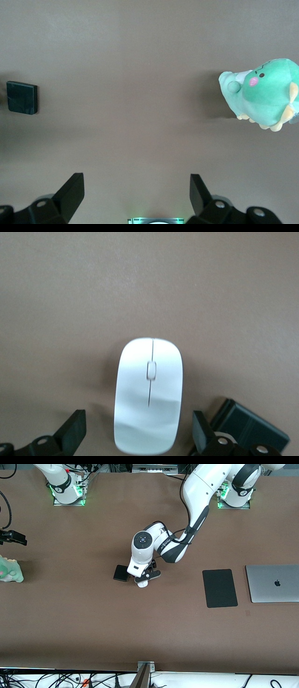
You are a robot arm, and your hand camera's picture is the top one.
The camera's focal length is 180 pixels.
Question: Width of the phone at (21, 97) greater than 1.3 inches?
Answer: Yes

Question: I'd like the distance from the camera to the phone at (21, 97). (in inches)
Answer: The camera is 19.3 inches from the phone at (21, 97).

